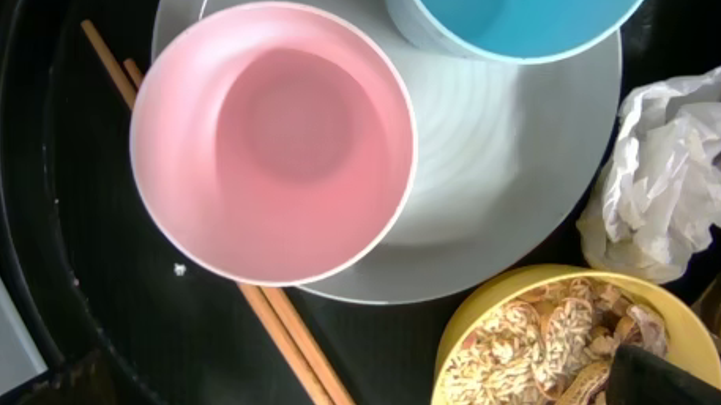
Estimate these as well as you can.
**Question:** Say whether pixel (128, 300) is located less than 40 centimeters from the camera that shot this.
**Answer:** Yes.

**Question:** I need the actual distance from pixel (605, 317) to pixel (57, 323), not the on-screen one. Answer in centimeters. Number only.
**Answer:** 24.5

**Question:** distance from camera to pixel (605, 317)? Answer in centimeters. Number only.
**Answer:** 23.6

